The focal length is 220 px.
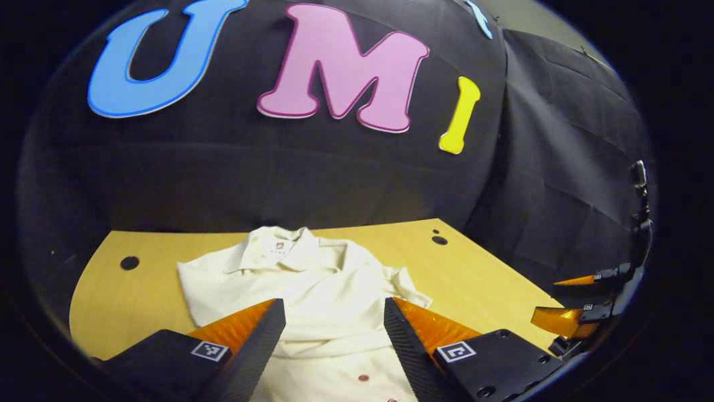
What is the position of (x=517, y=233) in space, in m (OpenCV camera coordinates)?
(0.754, 0.164, 0.788)

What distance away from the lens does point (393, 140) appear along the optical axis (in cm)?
52.0

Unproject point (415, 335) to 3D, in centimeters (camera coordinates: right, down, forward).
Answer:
(3.2, 7.7, 8.7)

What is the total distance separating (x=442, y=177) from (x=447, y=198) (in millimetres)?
129

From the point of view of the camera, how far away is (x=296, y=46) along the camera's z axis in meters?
0.297

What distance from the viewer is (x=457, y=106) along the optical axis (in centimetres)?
56.2

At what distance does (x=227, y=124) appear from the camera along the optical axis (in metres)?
0.333

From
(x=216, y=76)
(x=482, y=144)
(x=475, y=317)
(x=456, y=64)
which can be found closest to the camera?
(x=216, y=76)

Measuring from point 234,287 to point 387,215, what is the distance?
49.0 cm

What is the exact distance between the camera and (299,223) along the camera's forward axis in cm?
53.9

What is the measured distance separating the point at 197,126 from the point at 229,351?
1.377 feet

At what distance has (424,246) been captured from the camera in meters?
0.626

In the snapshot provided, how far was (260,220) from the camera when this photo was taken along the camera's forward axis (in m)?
0.488

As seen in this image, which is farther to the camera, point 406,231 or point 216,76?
point 406,231

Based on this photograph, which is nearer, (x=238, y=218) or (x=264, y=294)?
(x=264, y=294)

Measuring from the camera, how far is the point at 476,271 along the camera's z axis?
0.542m

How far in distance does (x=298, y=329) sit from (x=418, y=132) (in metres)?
0.583

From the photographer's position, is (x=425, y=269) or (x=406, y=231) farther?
(x=406, y=231)

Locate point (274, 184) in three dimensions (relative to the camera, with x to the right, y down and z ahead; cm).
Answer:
(-18.1, -4.3, 45.1)

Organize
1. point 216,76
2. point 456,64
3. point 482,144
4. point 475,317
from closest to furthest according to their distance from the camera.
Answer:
1. point 216,76
2. point 475,317
3. point 456,64
4. point 482,144

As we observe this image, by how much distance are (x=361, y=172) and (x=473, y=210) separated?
0.690m

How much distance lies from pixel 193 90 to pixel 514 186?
113.0cm

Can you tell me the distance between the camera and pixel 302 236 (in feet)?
1.635
